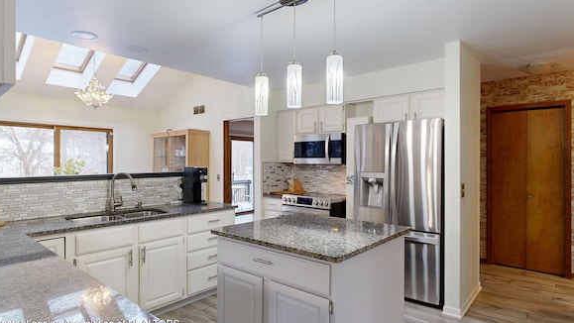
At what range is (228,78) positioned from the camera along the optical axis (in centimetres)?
418

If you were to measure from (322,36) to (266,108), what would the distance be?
1.01 metres

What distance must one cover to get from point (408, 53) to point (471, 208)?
5.51ft

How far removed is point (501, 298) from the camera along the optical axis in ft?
11.0

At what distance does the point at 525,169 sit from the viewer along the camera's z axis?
14.0 ft

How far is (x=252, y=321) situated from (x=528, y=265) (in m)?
4.03

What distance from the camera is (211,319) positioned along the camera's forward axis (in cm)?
278

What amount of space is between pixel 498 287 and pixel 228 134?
14.4ft

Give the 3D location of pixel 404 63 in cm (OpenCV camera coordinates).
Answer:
(128, -106, 353)

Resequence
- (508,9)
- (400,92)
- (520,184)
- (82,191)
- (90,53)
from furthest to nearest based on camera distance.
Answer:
1. (90,53)
2. (520,184)
3. (400,92)
4. (82,191)
5. (508,9)

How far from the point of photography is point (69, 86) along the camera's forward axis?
18.0 ft

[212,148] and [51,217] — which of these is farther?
[212,148]

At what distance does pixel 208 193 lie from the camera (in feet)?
19.2

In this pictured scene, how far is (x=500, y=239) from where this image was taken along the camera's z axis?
14.5 feet

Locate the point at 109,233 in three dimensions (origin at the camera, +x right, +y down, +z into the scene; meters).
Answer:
(-1.37, 0.56, 2.47)

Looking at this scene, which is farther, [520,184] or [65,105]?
[65,105]

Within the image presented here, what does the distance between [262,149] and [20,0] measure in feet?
10.2

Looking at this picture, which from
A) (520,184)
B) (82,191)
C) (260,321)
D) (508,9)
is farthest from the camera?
(520,184)

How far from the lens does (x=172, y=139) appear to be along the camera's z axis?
6348 millimetres

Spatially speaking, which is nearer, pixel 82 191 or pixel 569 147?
pixel 82 191

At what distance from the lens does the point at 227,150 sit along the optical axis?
5.69 metres

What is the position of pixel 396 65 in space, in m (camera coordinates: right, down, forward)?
(1.20, -1.06, 3.60)

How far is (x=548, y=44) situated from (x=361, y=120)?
1819 millimetres
